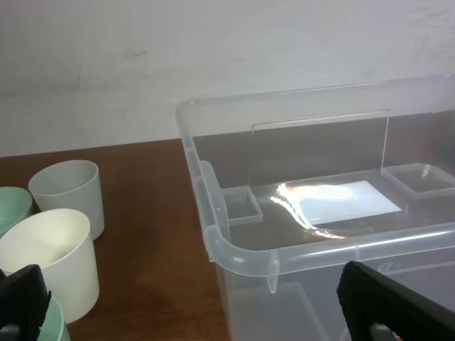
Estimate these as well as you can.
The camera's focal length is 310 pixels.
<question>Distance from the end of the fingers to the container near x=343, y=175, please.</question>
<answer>The container near x=343, y=175 sits 41.9 centimeters from the gripper's fingertips.</answer>
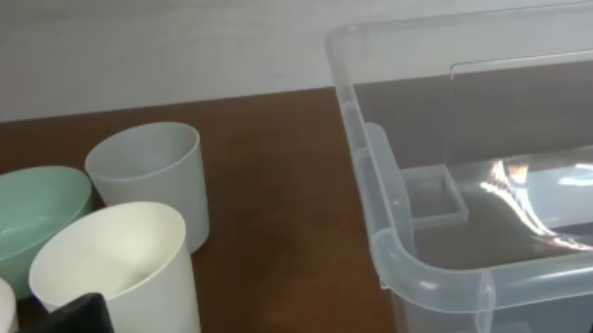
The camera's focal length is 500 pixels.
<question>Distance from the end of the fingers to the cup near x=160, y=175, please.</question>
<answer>The cup near x=160, y=175 sits 26.2 centimeters from the gripper's fingertips.</answer>
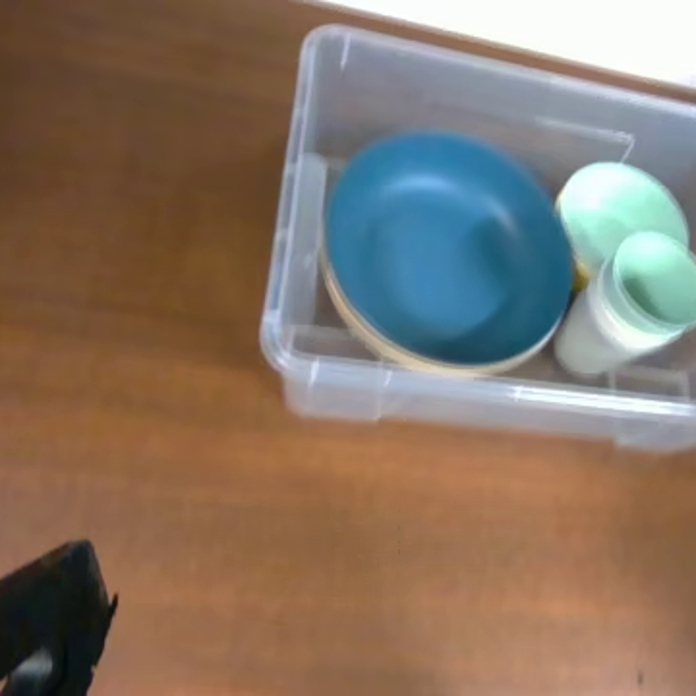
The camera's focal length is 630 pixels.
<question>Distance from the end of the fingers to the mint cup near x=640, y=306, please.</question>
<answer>The mint cup near x=640, y=306 sits 42.3 centimeters from the gripper's fingertips.</answer>
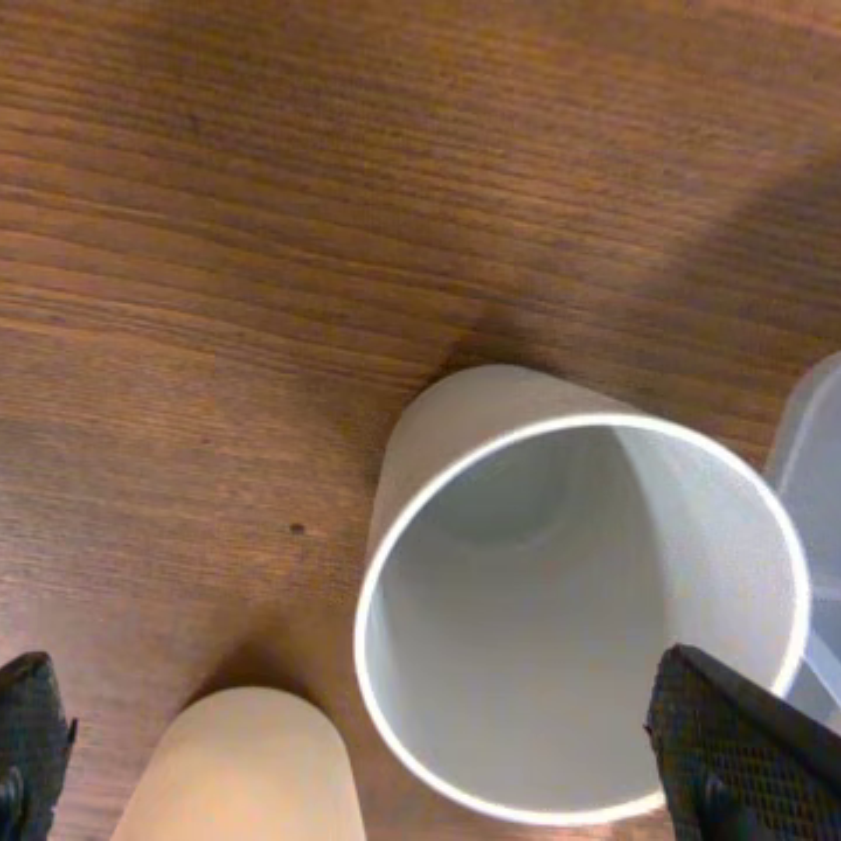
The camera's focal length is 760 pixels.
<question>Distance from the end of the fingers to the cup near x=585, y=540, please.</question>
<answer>The cup near x=585, y=540 sits 12.1 centimeters from the gripper's fingertips.</answer>
